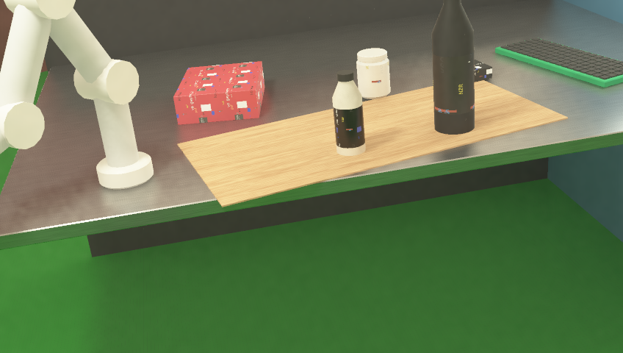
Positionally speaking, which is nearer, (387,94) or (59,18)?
(59,18)

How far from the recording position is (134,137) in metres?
1.41

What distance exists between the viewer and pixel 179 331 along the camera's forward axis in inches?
81.07

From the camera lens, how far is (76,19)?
1262 mm

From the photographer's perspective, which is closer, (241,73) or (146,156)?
(146,156)

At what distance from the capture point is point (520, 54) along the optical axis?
187.0 centimetres

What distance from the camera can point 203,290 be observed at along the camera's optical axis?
223.2cm

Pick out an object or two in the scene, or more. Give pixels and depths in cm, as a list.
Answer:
- keyboard (566, 61): 177.7 cm
- box (220, 93): 165.1 cm
- jar (373, 73): 167.8 cm
- bottle (348, 115): 140.5 cm

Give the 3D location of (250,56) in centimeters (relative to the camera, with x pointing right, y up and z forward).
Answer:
(-16.5, 32.3, 212.5)

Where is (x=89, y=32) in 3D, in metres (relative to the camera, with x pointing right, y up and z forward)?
(-0.363, 0.234, 1.290)

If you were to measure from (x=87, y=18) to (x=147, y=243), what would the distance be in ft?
2.36

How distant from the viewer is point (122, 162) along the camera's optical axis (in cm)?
140.0

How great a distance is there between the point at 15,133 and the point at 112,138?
0.621 feet

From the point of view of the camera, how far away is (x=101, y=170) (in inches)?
55.21

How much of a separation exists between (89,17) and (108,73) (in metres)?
0.95

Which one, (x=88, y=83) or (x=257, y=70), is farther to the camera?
(x=257, y=70)

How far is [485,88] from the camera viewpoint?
5.591ft

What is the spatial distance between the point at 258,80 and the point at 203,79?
0.422ft
